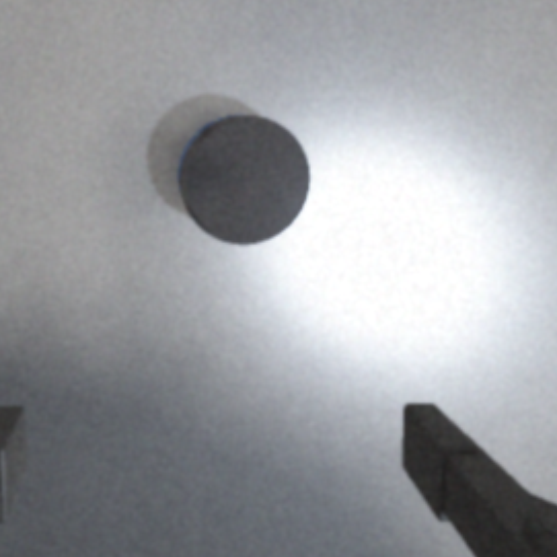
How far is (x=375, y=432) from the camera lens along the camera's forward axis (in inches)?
17.05

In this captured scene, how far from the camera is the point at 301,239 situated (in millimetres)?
371

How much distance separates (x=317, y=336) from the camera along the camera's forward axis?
1.306 ft

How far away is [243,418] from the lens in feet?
1.335

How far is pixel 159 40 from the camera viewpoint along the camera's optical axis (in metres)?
0.303

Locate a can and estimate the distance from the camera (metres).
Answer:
[243, 179], 0.313 metres

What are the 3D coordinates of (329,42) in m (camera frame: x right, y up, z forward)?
(0.036, 0.162, 0.330)

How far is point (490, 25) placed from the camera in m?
0.352

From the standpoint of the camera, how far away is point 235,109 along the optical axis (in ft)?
1.084

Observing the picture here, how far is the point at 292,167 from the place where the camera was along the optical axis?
0.317 m
